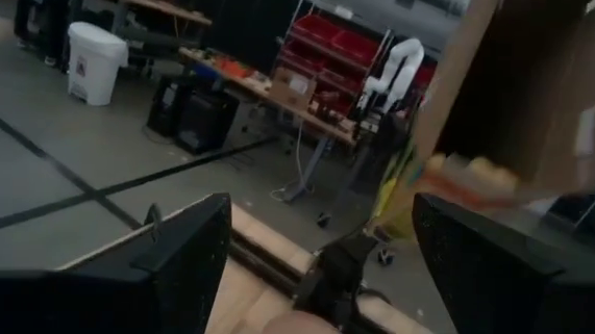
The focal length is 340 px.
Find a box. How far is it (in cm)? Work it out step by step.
Location: (292, 90)
Opposite edges: (272, 81), (310, 96)
Size in pixels = √((310 − 272)² + (96 − 81)²) = 41 px
True size ≈ 34.6 cm
Depth = focal length × true size / size in pixels = 340 × 34.6 / 41 = 286.9 cm
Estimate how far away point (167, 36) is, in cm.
371.0
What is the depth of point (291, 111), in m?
2.908
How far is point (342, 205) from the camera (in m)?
3.248
